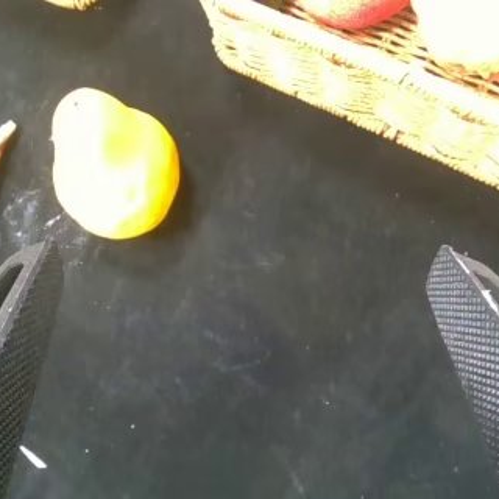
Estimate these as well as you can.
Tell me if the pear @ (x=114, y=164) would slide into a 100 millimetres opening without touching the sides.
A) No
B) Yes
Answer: B
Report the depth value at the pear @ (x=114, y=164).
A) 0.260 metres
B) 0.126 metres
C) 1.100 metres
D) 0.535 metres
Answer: A
